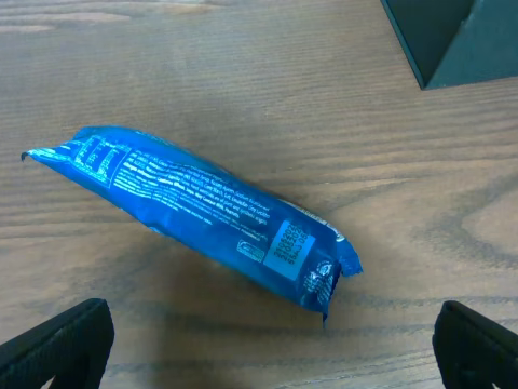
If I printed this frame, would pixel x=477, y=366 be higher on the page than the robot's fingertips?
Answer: no
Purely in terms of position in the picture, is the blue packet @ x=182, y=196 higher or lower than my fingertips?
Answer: higher
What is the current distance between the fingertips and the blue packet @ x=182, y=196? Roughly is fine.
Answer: 10 centimeters
